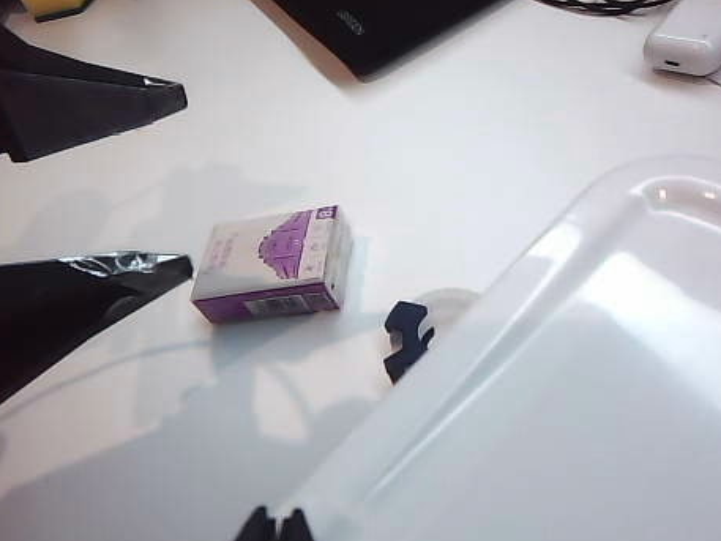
The camera depth at pixel <472, 93> is four hundred thirty-nine millimetres.
The camera depth at pixel <79, 409> is three hundred seventy-two millimetres.
The camera depth at pixel <257, 92> is five hundred twenty-seven millimetres.
The camera depth at pixel <278, 257> is three hundred fifty-five millimetres.
The camera depth at pixel <218, 347> is three hundred sixty-eight millimetres.
